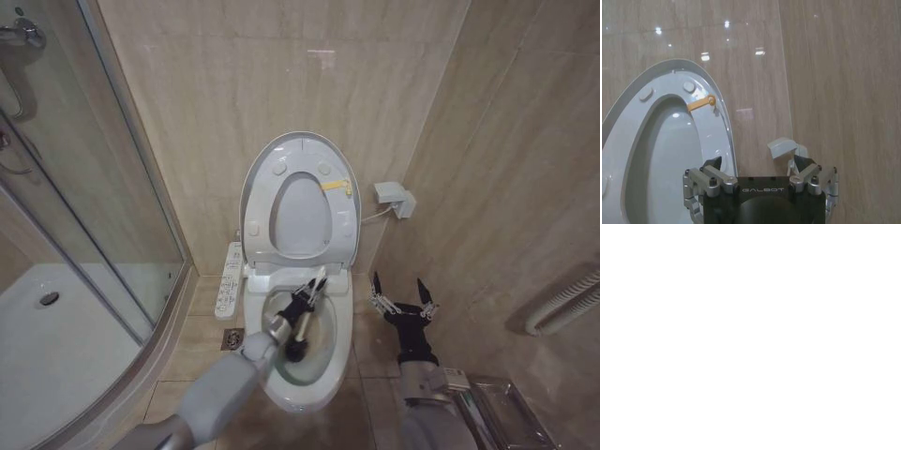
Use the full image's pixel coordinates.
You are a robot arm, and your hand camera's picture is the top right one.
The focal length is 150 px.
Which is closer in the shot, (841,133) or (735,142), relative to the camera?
(841,133)

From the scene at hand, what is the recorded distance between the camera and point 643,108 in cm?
44.7

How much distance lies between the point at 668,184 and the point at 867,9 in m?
0.598

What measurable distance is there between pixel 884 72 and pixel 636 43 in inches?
37.08

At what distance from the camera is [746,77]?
2.506ft

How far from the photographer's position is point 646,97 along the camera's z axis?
0.451 m

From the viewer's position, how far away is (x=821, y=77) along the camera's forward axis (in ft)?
1.681

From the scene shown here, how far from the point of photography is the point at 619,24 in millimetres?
723

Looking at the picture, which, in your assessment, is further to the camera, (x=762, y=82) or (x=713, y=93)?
(x=762, y=82)

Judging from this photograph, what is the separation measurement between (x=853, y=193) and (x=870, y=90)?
0.214 metres

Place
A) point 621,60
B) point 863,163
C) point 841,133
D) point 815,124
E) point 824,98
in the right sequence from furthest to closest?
point 621,60 → point 815,124 → point 824,98 → point 841,133 → point 863,163

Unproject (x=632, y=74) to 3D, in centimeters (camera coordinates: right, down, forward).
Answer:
(-56.5, -13.7, 70.9)

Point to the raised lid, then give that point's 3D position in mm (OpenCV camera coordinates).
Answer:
(658, 158), at (-288, 104, 458)

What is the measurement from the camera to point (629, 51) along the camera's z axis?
28.22 inches

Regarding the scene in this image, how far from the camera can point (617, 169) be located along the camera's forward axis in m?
0.388

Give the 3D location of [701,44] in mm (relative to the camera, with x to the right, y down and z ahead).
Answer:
(-257, -259, 761)

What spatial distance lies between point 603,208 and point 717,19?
2.306 ft

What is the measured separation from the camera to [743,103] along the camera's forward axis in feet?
2.445
